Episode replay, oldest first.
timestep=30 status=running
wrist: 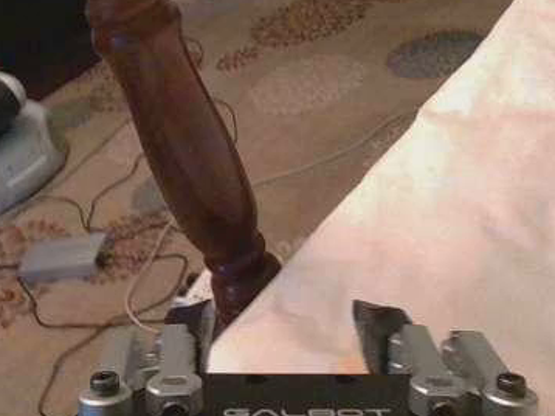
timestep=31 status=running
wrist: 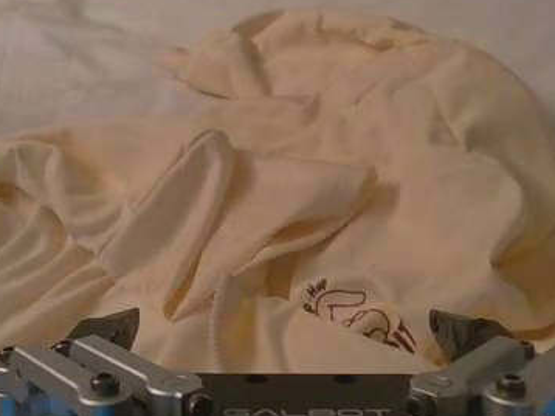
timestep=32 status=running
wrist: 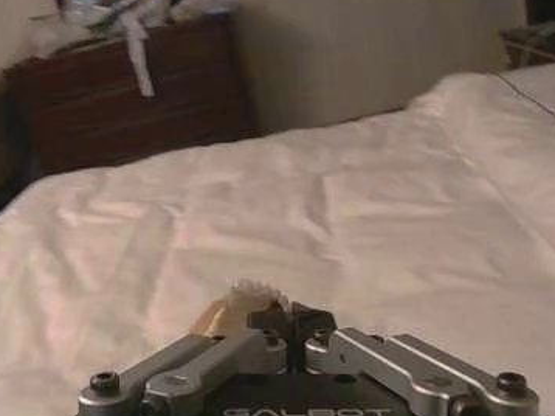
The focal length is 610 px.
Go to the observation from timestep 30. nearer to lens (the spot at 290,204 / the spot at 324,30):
The spot at 290,204
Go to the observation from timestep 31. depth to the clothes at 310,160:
0.4 meters
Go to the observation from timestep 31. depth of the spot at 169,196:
0.4 meters
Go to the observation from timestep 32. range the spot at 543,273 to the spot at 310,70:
2.9 meters
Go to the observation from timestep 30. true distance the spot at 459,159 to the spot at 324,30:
2.2 meters
